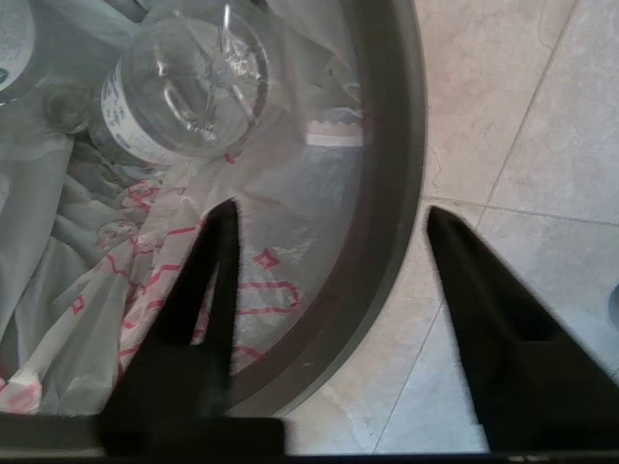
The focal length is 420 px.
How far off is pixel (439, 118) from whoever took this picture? 0.396 meters, roughly.
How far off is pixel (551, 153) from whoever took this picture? 0.418 meters, roughly.
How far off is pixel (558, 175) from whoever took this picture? 0.433 meters, roughly.
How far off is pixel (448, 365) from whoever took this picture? 0.587 meters, roughly.
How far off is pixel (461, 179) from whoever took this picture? 0.433 meters, roughly.
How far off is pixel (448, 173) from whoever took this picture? 0.429 meters, roughly.
